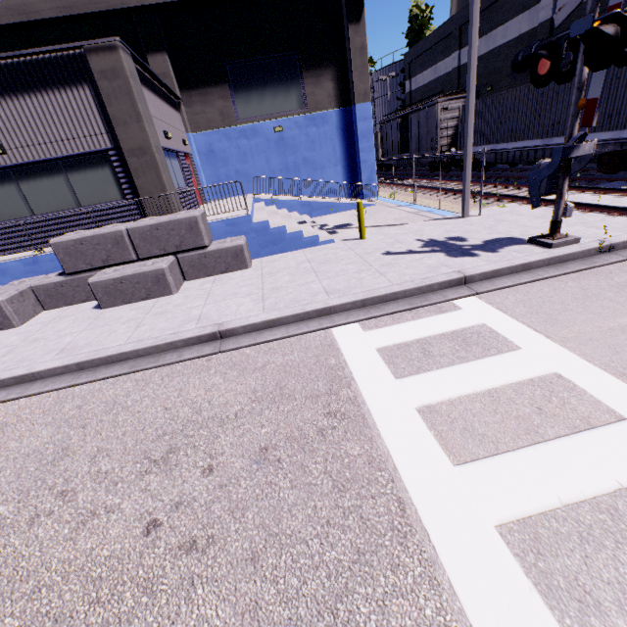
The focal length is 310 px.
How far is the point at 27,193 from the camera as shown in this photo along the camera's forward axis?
398 inches

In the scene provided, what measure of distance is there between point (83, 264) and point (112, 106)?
15.9 ft

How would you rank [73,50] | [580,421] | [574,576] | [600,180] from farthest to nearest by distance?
1. [600,180]
2. [73,50]
3. [580,421]
4. [574,576]

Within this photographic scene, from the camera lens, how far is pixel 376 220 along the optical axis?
1309 centimetres

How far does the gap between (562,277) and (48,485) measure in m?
8.78

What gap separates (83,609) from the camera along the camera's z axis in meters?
2.46

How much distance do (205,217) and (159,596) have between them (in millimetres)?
8731

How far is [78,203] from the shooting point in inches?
411

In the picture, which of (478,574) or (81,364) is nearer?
(478,574)

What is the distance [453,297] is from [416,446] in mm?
3609

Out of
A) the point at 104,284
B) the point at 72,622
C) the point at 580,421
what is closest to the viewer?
the point at 72,622

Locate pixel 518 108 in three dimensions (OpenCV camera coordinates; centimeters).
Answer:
(1015, -1015, 1551)

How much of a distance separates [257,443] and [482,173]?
34.7ft

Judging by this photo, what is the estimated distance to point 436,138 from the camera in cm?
2212

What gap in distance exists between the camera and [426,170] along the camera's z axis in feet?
94.1

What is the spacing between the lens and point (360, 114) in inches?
689

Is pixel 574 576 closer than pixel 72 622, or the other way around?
pixel 574 576

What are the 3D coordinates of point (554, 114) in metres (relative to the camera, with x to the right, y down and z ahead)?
(10.60, -8.75, 13.76)

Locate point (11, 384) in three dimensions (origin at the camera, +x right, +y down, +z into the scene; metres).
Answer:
(-5.50, 1.29, 5.71)

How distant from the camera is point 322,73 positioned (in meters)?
16.9

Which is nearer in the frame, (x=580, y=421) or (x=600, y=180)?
(x=580, y=421)

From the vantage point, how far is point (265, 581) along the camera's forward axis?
7.99 feet

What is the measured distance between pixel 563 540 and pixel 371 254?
7173 mm
